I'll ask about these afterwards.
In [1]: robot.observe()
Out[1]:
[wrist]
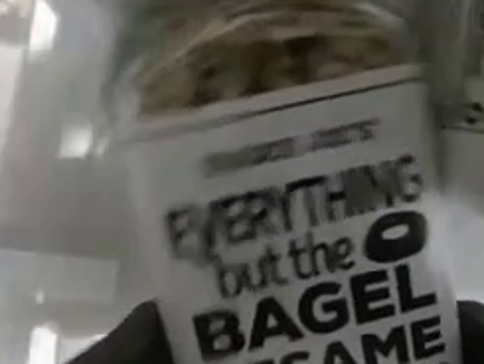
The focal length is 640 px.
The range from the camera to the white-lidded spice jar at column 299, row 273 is 0.087 metres.
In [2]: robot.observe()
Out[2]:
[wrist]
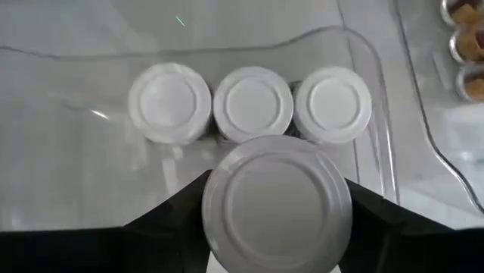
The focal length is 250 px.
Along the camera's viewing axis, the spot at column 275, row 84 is 0.138 metres out.
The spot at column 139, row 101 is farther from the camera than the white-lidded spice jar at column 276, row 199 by 0.057 metres.
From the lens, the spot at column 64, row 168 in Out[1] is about 0.129 metres away.
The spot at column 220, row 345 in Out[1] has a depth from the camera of 0.088 metres.
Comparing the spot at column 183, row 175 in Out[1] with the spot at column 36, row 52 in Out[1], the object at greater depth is the spot at column 36, row 52 in Out[1].
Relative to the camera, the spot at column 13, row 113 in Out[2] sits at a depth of 0.232 metres.
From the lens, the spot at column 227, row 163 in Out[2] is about 0.077 metres away.
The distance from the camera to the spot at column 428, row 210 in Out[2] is 0.261 metres.
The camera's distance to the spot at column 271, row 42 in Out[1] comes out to 0.085 metres.
